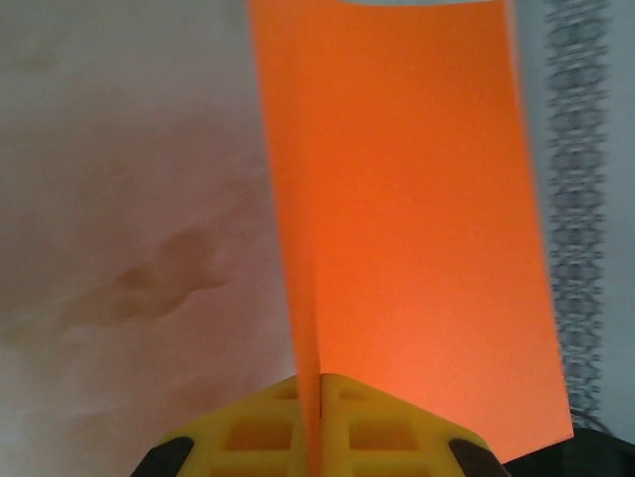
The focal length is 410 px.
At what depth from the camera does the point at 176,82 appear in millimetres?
152

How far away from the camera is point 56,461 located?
0.396 feet

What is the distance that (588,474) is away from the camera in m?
0.39

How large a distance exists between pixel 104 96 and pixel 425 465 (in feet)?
0.45

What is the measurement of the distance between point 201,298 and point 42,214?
0.209ft

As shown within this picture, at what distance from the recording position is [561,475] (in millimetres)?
404

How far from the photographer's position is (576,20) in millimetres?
578

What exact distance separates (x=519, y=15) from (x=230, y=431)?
2.398 feet

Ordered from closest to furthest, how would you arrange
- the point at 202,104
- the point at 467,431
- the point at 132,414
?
the point at 467,431 < the point at 132,414 < the point at 202,104

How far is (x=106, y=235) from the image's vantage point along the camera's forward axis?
13.2 centimetres

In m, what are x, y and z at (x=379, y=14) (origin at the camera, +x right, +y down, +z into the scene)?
(0.025, -0.089, 0.164)

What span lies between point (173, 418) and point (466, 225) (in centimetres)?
14.1

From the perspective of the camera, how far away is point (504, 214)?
0.18 m

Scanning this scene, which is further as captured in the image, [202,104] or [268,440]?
[202,104]

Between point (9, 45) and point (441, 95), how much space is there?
0.15 meters

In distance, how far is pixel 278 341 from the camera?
0.20 m

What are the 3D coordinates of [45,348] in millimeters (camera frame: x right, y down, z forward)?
(-79, 32, 118)

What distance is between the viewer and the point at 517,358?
182mm

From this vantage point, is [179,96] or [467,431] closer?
[467,431]

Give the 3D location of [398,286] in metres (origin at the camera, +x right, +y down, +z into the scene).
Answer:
(0.032, 0.019, 0.164)

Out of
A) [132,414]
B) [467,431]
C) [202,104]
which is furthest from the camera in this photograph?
[202,104]

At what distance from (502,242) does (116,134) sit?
159 mm

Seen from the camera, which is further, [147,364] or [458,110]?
[458,110]
